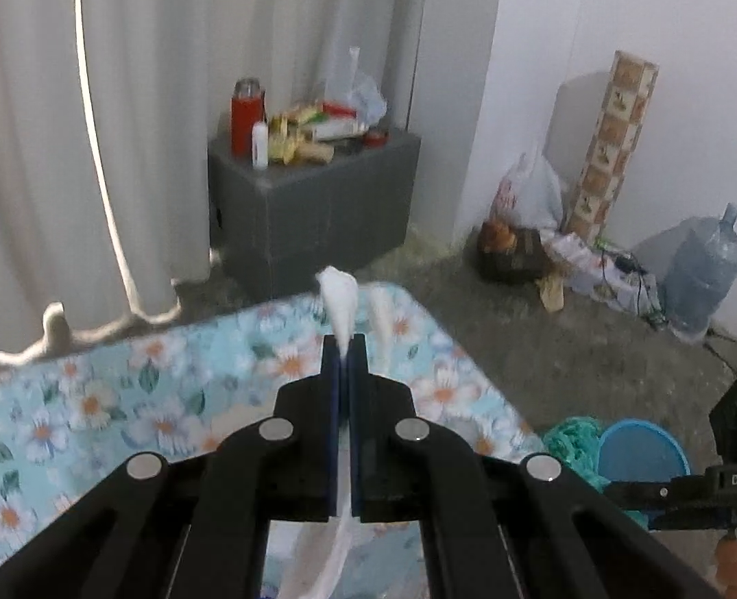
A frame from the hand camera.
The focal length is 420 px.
what is distance of the grey box seen at (315, 201) to the camera
a) 22 cm
b) 99 cm
c) 46 cm
d) 10 cm
Answer: b
How far does the blue basin seen at (644, 449) lie from the point of view of this shot?
a) 72 cm
b) 346 cm
c) 33 cm
d) 158 cm
Answer: a
What is the depth value of the point at (266, 13)?
a) 92 cm
b) 57 cm
c) 148 cm
d) 239 cm
Answer: a
I need to know if the point at (390, 393) is closer than 4 cm to the camera.
a) Yes
b) No
Answer: b
Need to know the nearer one: the point at (212, 155) or the point at (467, 96).
a) the point at (212, 155)
b) the point at (467, 96)
Answer: a
